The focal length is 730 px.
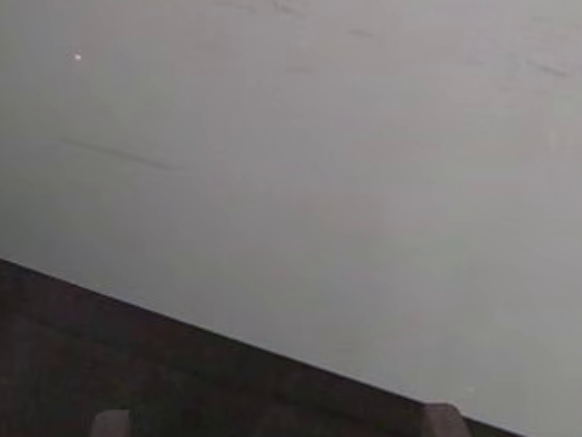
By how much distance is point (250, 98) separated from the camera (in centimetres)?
67.4

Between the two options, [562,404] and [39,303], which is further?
[562,404]

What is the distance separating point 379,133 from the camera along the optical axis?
2.182ft

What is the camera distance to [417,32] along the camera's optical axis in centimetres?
62.1

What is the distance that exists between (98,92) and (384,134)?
283 mm

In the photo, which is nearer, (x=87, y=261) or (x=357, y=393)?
(x=357, y=393)

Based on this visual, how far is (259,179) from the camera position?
2.319 feet

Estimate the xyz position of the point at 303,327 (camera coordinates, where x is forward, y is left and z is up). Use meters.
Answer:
(0.766, -0.012, -0.113)

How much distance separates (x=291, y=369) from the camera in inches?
15.87

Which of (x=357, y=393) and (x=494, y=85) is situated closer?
(x=357, y=393)

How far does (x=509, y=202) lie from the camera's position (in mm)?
667

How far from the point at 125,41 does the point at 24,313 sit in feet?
1.169

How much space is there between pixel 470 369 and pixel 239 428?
1.447 ft

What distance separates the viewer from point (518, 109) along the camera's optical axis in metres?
0.631

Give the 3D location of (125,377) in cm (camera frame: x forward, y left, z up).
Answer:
(37.0, 8.5, -8.1)

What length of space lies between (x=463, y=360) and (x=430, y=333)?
0.043m

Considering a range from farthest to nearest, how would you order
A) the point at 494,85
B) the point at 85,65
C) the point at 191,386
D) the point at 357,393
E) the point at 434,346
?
the point at 434,346, the point at 85,65, the point at 494,85, the point at 357,393, the point at 191,386

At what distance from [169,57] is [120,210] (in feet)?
0.581

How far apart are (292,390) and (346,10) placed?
36.2cm

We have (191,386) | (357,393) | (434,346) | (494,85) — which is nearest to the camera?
(191,386)

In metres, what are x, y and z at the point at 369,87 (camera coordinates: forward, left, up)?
(0.649, -0.070, 0.118)

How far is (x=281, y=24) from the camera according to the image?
25.22 inches

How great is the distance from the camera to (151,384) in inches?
14.51
